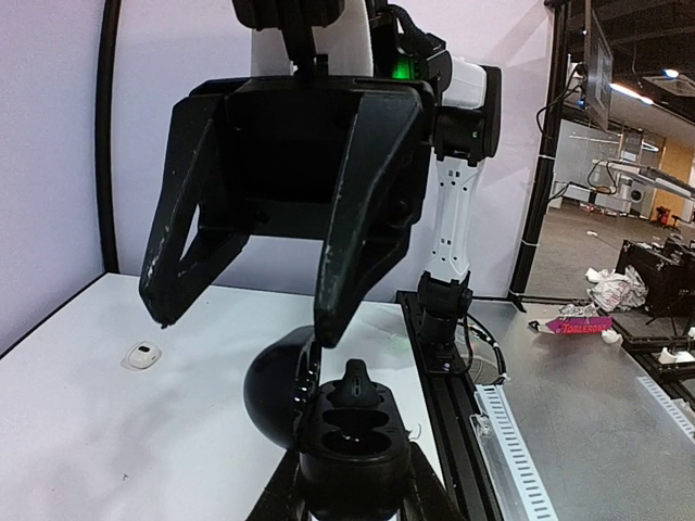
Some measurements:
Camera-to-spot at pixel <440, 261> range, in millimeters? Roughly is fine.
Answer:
557
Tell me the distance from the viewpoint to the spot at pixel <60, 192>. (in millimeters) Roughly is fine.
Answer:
629
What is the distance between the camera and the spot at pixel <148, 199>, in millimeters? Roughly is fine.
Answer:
800
